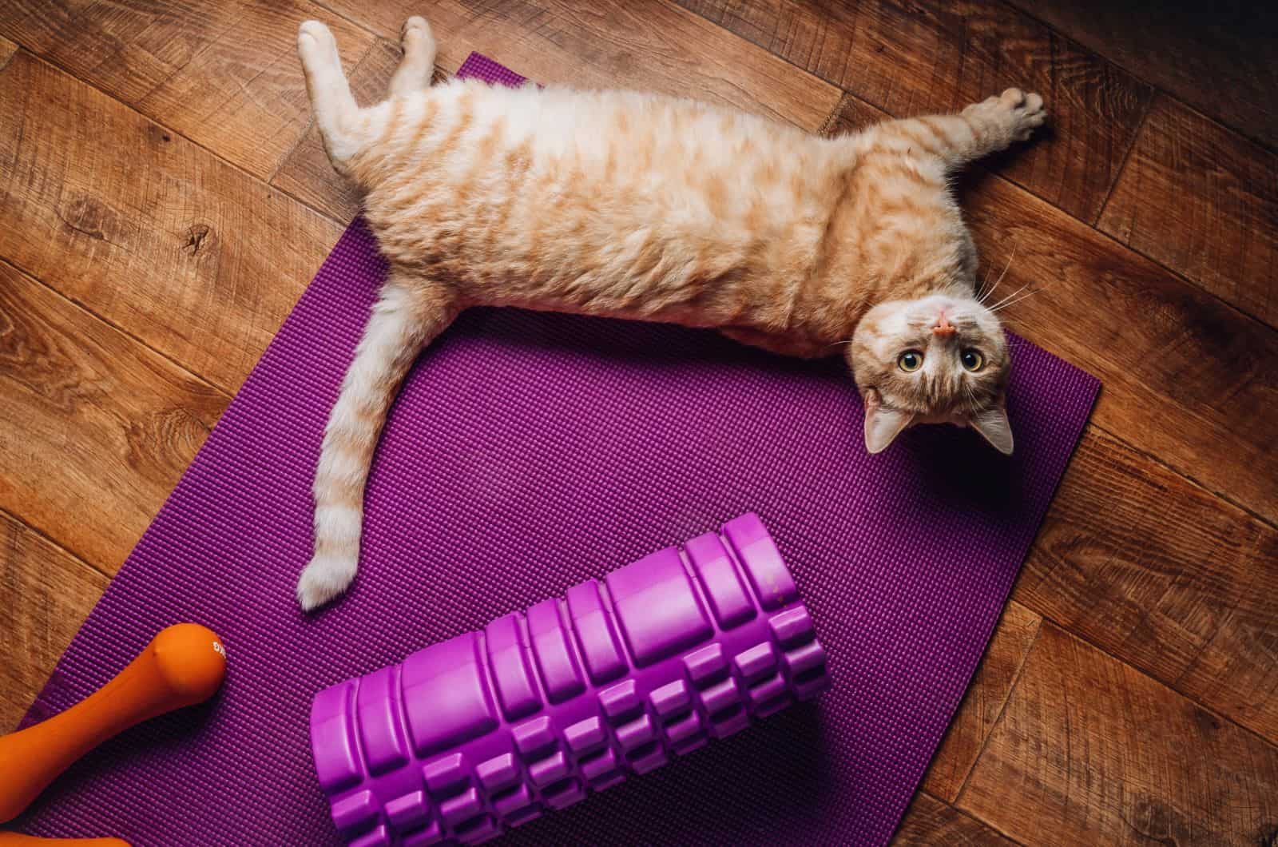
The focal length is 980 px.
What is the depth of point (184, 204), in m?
0.790
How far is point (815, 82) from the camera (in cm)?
81.6
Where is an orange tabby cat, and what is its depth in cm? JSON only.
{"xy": [656, 244], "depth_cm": 68.1}
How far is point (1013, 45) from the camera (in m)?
0.818
